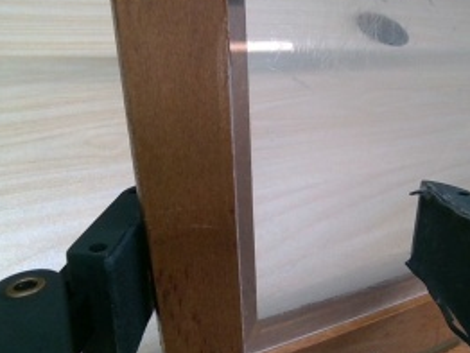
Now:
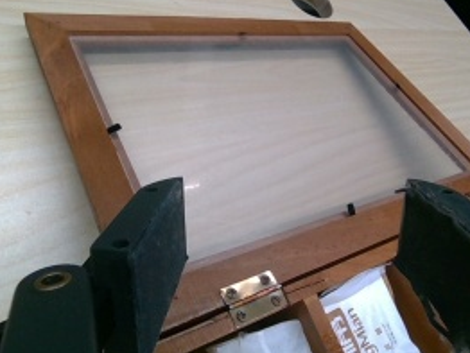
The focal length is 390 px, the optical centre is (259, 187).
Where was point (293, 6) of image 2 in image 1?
[366, 36]
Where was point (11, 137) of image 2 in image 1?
[53, 186]
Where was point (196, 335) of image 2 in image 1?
out of view
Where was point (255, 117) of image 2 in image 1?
[327, 155]
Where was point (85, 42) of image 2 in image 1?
hidden
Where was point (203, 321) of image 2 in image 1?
out of view
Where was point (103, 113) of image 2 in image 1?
hidden
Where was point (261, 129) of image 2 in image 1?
[334, 169]
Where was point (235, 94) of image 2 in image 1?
[303, 130]
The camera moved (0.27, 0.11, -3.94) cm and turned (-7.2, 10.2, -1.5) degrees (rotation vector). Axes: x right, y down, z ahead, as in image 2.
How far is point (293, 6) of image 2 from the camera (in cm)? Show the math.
Same point in image 1: (366, 36)
Lens distortion: small
With the camera's turn undone = (366, 36) rotated by (7.2, -10.2, 1.5) degrees = (303, -15)
Shift in y = -15 - 6 = -21 px
Pixels from centre = -15 - 187 = -202 px
Depth = (focal length * move down - pixels from centre * move ahead) / shift = (390 * 0.11 - (-202) * (-3.94)) / (-21) = (42.9 - 795.88) / (-21) = -752.98 / (-21) = 35.9 cm
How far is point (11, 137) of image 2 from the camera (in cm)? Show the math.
Same point in image 1: (53, 186)
Lens distortion: small
With the camera's turn undone = (53, 186) rotated by (7.2, -10.2, 1.5) degrees = (-48, 126)
Shift in x = -48 - 11 = -59 px
Pixels from centre = -48 - 259 = -307 px
Depth = (focal length * move right - pixels from centre * move ahead) / shift = (390 * 0.27 - (-307) * (-3.94)) / (-59) = (105.3 - 1209.58) / (-59) = -1104.28 / (-59) = 18.7 cm
